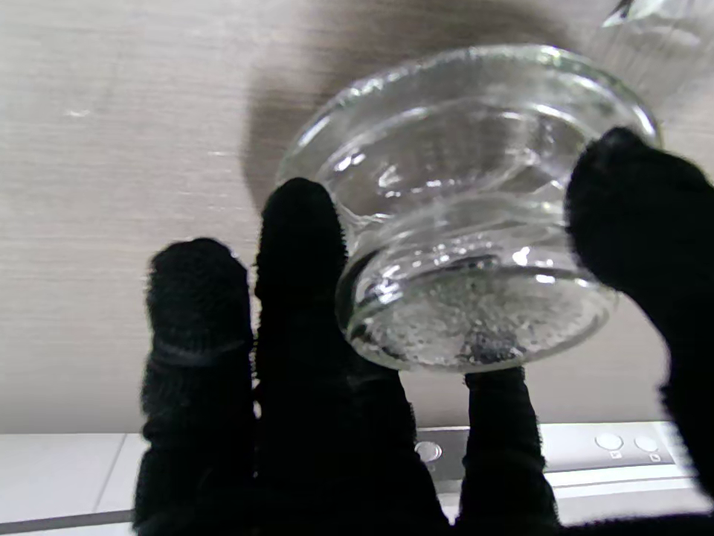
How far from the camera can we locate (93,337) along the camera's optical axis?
207 millimetres

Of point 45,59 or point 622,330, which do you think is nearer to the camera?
point 45,59

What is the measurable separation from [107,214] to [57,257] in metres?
0.037

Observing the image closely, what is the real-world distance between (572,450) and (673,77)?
442 mm

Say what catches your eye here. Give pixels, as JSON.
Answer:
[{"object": "lid", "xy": [473, 216]}]

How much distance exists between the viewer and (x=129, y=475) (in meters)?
0.395

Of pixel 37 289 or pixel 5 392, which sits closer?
pixel 37 289

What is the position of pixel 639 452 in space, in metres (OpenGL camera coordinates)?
(0.305, -0.199, -0.425)

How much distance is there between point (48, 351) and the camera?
8.77 inches

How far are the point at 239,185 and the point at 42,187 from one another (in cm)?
5.5

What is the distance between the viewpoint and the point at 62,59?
0.085 meters

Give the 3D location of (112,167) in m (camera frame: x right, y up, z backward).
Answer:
(-0.065, 0.027, -0.111)

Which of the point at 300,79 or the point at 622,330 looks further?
the point at 622,330

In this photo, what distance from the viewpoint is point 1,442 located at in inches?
15.66

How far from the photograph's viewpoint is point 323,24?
7.9 cm

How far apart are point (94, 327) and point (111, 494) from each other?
0.923 feet

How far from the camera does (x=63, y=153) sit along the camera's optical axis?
0.107 meters

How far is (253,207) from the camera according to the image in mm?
125
